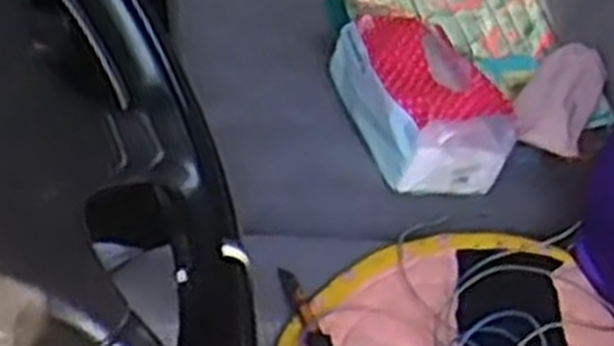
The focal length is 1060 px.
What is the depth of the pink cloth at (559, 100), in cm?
111.0
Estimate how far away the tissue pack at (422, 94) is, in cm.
105.1
